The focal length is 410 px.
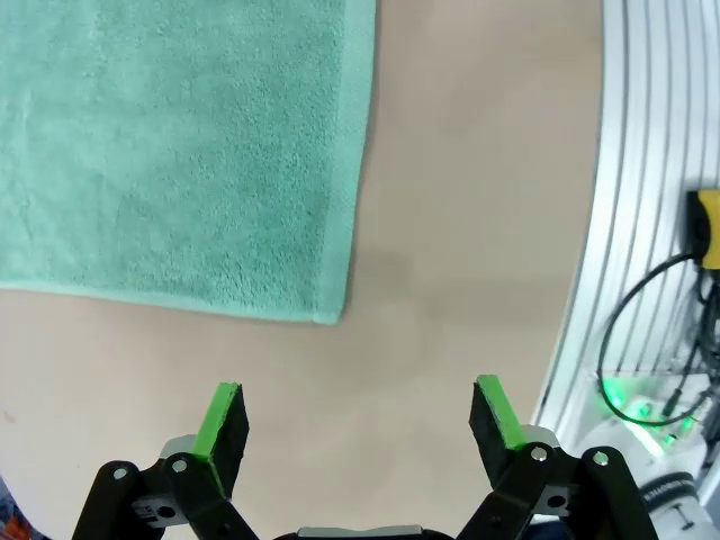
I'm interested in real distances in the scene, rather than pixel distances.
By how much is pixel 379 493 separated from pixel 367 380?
0.108 metres

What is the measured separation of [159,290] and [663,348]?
1.704 feet

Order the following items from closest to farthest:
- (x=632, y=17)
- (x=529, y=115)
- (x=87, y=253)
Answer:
(x=529, y=115) < (x=87, y=253) < (x=632, y=17)

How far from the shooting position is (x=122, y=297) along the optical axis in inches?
9.78

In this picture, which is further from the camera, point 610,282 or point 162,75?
point 610,282

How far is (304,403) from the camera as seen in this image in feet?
0.870

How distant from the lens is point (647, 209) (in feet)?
1.122

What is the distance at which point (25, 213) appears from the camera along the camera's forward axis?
0.761ft

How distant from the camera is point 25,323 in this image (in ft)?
0.865

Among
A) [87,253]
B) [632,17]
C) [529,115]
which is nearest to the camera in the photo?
[529,115]

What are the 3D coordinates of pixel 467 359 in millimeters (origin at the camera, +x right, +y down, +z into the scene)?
(68, 51, 248)

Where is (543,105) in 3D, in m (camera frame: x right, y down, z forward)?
(0.103, -0.097, 0.198)

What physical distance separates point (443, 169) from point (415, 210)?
0.028 m

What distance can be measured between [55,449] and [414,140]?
437 millimetres

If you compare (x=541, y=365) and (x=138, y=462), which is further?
(x=138, y=462)

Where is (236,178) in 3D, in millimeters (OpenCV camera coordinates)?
(-69, -57, 220)

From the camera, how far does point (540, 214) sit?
217mm

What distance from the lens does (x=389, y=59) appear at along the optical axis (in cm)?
19.6

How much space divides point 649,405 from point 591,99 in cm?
38.4

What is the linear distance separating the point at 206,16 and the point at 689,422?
1.954 ft

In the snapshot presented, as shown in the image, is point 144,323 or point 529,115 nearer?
point 529,115

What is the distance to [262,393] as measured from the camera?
10.41 inches

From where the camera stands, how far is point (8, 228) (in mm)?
237
